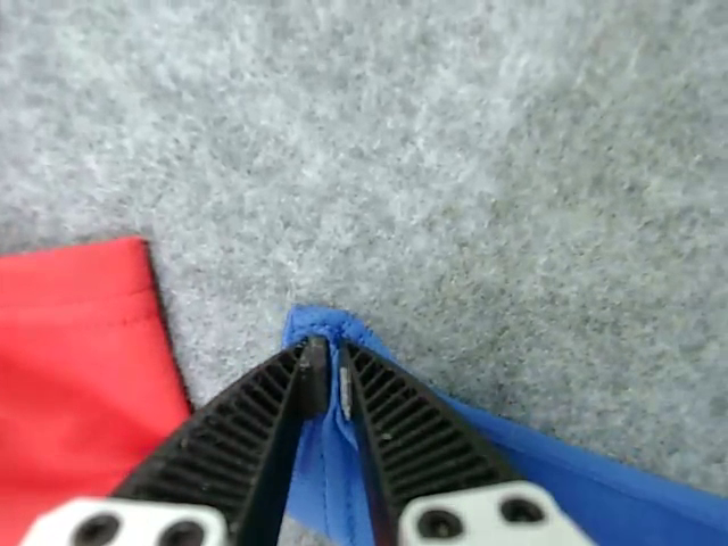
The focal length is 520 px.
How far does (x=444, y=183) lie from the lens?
4.48 inches

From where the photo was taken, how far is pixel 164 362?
4.73 inches

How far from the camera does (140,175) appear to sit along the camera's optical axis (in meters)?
0.12

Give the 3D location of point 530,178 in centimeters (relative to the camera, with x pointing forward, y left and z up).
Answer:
(11.3, -3.9, 1.9)

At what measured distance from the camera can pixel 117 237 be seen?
11.9cm

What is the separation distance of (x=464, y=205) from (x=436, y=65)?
3.0 centimetres

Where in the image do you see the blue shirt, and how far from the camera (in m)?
[569,466], 0.121 m

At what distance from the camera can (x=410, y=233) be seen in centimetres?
11.7

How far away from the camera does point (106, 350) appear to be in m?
0.12

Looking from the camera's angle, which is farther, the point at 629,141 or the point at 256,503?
the point at 629,141

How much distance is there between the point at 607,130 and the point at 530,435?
0.233 ft

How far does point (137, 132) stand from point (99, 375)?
5.6 centimetres

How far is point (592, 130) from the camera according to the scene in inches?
4.34

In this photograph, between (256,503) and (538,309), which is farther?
(538,309)

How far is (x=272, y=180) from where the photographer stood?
11.5cm

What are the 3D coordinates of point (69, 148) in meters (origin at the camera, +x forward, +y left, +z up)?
(0.115, 0.062, 0.026)

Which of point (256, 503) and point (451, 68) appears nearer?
point (256, 503)

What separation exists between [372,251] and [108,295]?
5.9 cm
